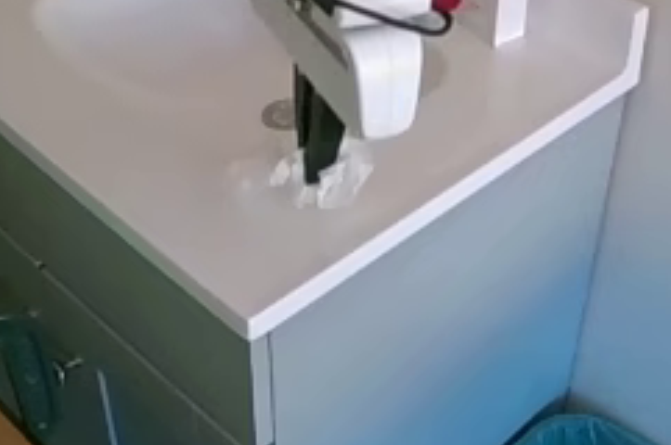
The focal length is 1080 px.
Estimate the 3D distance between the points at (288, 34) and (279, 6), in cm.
2.2
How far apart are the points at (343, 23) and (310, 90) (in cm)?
12.9
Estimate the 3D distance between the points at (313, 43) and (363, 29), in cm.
7.8
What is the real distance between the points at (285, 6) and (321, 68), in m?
0.07
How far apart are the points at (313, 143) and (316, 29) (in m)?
0.10
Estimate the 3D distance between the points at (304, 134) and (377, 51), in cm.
15.6
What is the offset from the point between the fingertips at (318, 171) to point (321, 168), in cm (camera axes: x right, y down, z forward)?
0.3, -0.3, -1.3
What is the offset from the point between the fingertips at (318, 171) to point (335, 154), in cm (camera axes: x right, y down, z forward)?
1.3, -1.3, -1.7
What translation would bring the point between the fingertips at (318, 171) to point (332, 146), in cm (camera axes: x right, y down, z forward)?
1.2, -1.9, -2.5
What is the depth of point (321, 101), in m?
0.75
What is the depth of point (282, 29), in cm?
76.8
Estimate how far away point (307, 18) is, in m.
0.72
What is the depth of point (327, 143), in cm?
78.2
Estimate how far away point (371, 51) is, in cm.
65.1
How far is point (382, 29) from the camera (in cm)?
65.6
